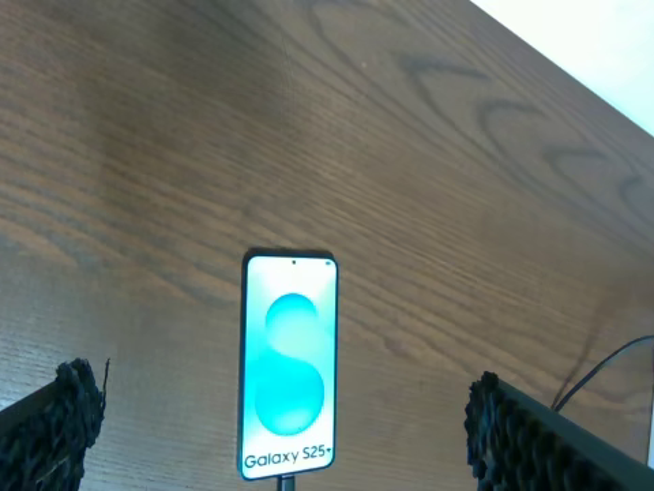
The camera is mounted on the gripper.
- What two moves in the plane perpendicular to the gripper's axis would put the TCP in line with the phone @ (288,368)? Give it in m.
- right by 0.003 meters / down by 0.147 meters
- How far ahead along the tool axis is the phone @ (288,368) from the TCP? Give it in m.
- 0.176 meters
